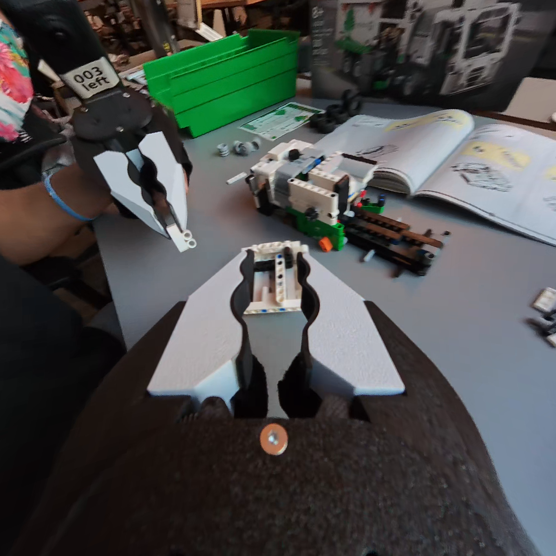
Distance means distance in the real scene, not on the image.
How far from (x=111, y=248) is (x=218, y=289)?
0.953 feet

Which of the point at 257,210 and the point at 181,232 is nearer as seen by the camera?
the point at 181,232

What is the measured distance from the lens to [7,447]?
165mm

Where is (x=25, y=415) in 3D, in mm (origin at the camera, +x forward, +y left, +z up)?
(184, 199, -109)

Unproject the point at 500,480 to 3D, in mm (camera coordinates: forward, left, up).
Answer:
(132, -127, -115)

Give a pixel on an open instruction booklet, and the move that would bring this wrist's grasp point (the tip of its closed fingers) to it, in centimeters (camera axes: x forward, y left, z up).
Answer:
(451, 156), offset (15.0, -22.5, 14.2)

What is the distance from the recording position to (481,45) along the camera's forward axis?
332 millimetres

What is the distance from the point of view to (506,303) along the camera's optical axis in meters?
0.190

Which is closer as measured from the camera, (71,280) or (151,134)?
(151,134)

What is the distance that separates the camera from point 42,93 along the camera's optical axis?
123.3cm

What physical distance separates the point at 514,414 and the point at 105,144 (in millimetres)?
379

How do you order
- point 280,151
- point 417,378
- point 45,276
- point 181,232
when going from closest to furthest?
point 417,378 < point 181,232 < point 280,151 < point 45,276

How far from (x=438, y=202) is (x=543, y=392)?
0.661ft

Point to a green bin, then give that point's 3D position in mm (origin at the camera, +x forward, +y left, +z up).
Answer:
(222, 78), at (439, 104, 376)

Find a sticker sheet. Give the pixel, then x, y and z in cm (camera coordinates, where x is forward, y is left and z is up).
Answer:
[283,120], at (47.3, -1.0, 31.9)

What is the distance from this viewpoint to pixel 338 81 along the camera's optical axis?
0.470m

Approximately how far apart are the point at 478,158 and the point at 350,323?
0.331 metres

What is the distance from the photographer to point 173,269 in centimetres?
27.0

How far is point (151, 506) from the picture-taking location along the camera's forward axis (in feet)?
0.134

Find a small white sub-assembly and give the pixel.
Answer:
(275, 284)

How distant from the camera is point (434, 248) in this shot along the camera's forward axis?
20.3 cm
